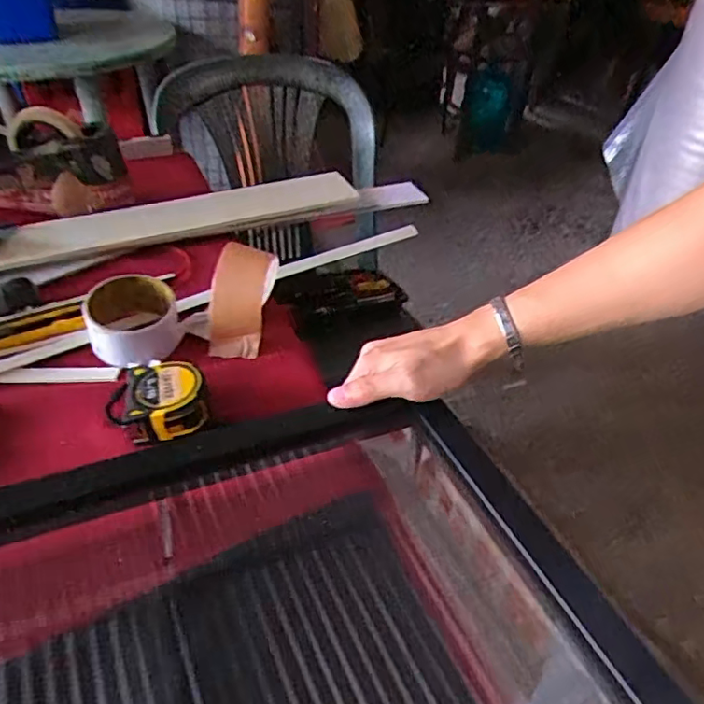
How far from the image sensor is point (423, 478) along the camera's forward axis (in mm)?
486

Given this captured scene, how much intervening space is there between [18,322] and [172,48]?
6.701ft

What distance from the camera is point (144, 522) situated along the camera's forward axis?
42.0 centimetres

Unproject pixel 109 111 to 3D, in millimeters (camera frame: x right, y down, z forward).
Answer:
(-897, -890, 2179)

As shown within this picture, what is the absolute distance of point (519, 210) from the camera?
239.5cm

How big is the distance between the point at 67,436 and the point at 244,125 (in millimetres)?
929

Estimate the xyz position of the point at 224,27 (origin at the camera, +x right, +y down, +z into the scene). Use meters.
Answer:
(-0.513, -1.308, 2.371)

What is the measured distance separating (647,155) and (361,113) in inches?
51.65

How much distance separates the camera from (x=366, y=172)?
4.385 ft

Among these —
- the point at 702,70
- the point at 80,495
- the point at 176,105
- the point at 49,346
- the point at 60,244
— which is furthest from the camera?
the point at 702,70

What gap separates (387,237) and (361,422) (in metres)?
0.380

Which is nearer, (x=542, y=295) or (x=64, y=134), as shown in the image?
(x=542, y=295)

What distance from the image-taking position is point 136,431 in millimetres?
475

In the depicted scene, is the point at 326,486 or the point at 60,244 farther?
the point at 60,244

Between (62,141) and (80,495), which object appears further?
(62,141)

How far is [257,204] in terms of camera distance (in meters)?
0.770

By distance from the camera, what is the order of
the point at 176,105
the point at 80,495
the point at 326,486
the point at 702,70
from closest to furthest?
the point at 80,495 < the point at 326,486 < the point at 176,105 < the point at 702,70

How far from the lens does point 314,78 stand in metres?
1.224

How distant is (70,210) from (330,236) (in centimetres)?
48.7

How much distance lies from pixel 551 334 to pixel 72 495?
1.164 feet

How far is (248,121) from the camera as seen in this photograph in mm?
1234

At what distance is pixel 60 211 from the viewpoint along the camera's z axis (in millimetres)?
760

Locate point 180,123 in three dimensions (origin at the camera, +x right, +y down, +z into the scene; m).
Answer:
(-0.340, -0.454, 1.168)
